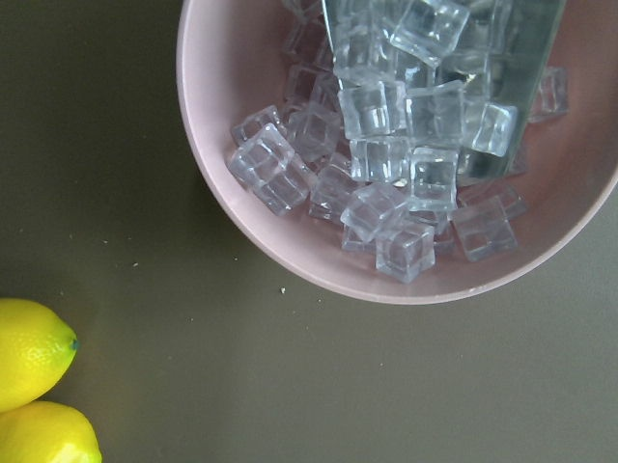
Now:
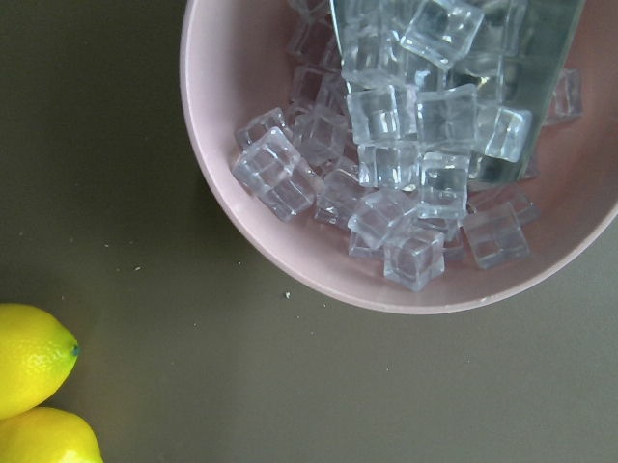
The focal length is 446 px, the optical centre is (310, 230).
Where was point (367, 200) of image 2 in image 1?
[359, 194]
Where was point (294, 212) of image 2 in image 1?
[288, 207]
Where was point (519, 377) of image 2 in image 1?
[510, 371]
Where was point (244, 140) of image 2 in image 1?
[240, 136]
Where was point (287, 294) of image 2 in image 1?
[282, 289]
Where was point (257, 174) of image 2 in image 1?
[252, 169]
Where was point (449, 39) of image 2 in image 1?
[437, 37]
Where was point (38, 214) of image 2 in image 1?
[37, 211]
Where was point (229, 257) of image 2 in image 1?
[225, 252]
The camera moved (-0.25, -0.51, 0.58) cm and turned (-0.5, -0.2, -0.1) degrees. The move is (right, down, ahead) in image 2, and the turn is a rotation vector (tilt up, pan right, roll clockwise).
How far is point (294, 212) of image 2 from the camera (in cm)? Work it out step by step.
In image 1: (288, 207)
Lens distortion: small
With the camera's turn undone = (288, 207) rotated by (0.5, 0.2, 0.1) degrees = (290, 203)
Parallax in y = 203 - 212 = -9 px, too small to triangulate
Estimated depth ≈ 22.9 cm
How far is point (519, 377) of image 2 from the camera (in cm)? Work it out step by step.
In image 1: (510, 371)
Lens distortion: small
With the camera's turn undone = (510, 371) rotated by (0.5, 0.2, 0.1) degrees = (511, 367)
Parallax in y = 367 - 377 = -10 px
Pixels from centre = 367 - 230 = 137 px
Depth = (focal length × move down - pixels from centre × move ahead) / parallax = (446 × (-0.51) - 137 × 0.58) / (-10) = (-227.46 - 79.46) / (-10) = -306.92 / (-10) = 30.7 cm
